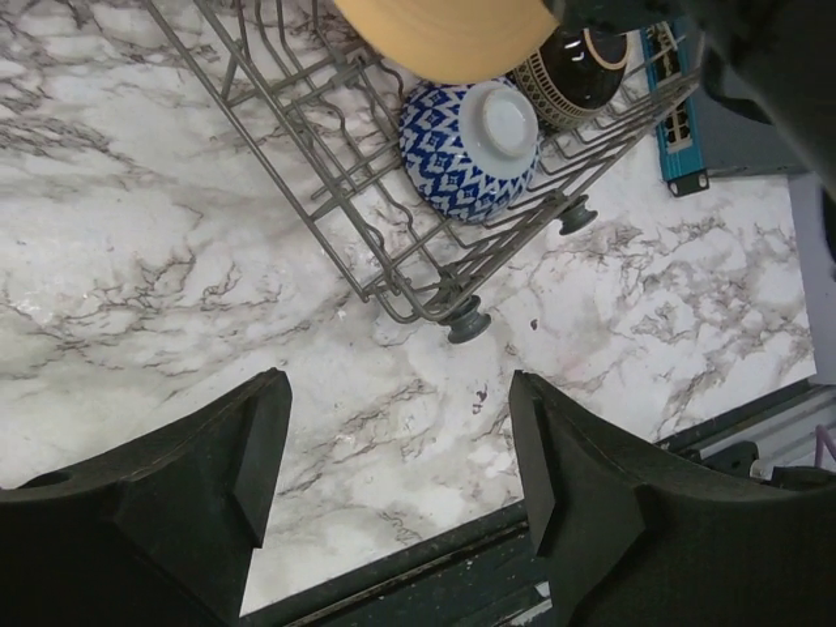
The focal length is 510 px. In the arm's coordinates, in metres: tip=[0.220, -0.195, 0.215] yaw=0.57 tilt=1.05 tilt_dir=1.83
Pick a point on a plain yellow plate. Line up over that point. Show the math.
Plain yellow plate: pixel (453, 42)
Going straight down, the gripper lands at: (260, 376)
Gap right in the picture ≈ 0.071 m
Gap up in the picture ≈ 0.179 m
Picture right, in the arm's axes = (cos(yaw), sin(yaw)) = (cos(0.57), sin(0.57)) = (0.842, 0.540)
Picture up, in the arm's axes = (-sin(yaw), cos(yaw)) = (-0.540, 0.842)
Move = gap right × picture right + gap up × picture up = 0.071 × (0.842, 0.540) + 0.179 × (-0.540, 0.842) = (-0.037, 0.189) m
Target = tip + move = (0.220, -0.195) + (-0.037, 0.189) = (0.183, -0.006) m
Length of the move = √((-0.037)² + 0.189²) = 0.193 m
Lined up before moving (within 0.02 m)? 0.193 ≥ 0.02, so no
